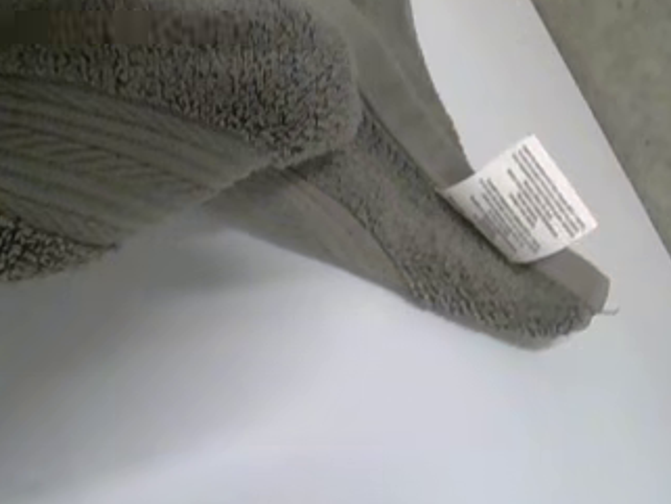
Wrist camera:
Please tell me the depth of the white label at (521, 201) as seen from the camera. [m] Roughly is fine.
=> Approximately 0.31 m
So how far away from us is the towel at (162, 28) in this picture? [m] Roughly is fine.
=> Approximately 0.21 m
In the actual world, the white label at (521, 201) is how far from the towel at (162, 28)? [m] Roughly is fine.
=> Approximately 0.17 m
I'd like to know the width of the white label at (521, 201). [m] Roughly is fine.
=> Approximately 0.04 m
